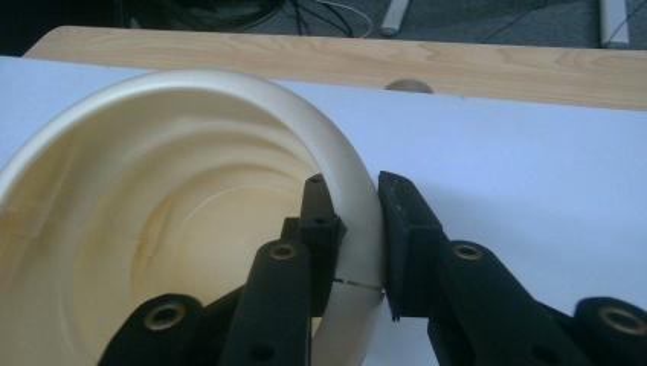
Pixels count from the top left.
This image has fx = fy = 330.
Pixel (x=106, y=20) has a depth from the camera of 1.246 m.
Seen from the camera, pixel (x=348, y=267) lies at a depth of 0.079 m.
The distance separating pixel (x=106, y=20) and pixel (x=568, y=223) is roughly 1.561 m.
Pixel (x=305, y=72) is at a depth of 0.365 m.
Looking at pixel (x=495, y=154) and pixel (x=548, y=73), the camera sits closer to pixel (x=495, y=154).
